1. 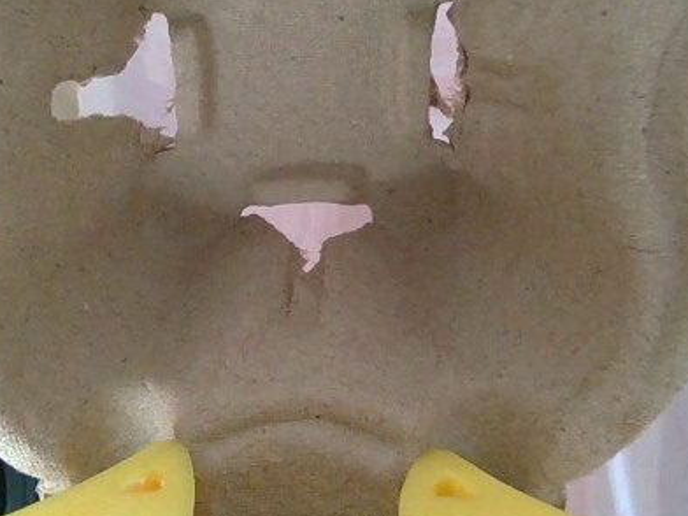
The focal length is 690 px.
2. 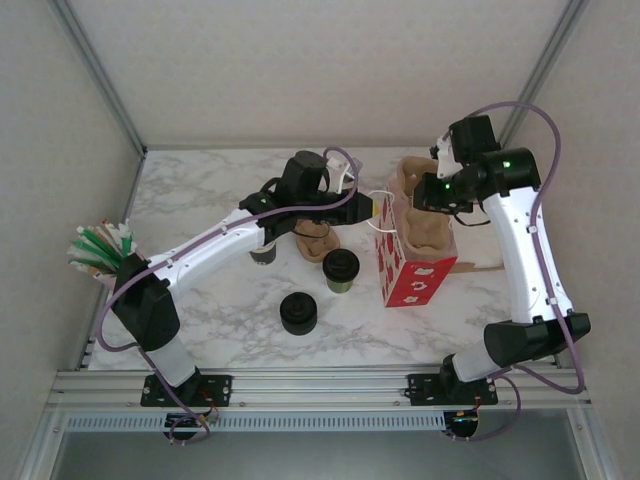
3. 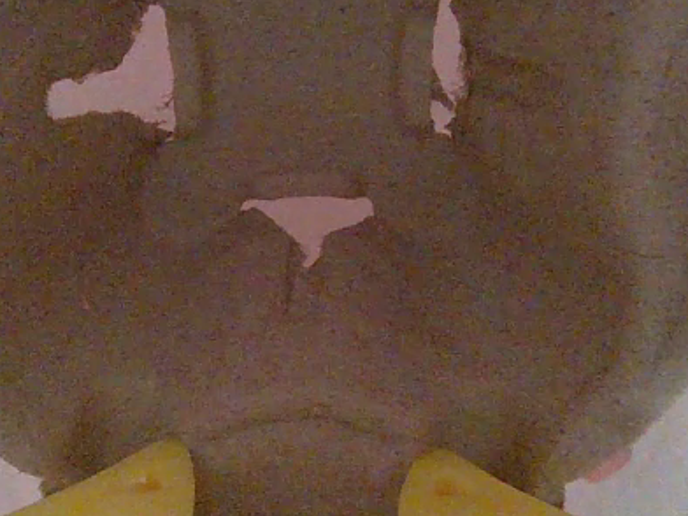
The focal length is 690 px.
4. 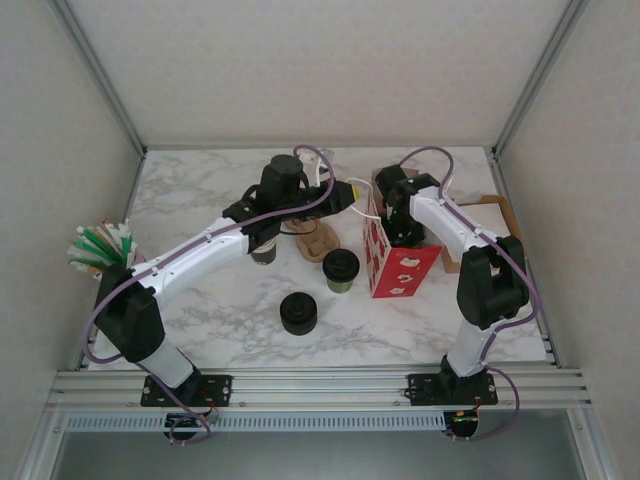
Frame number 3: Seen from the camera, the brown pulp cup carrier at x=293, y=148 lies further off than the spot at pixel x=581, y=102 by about 3.3 cm.
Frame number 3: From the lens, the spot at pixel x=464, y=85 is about 11.1 cm away.
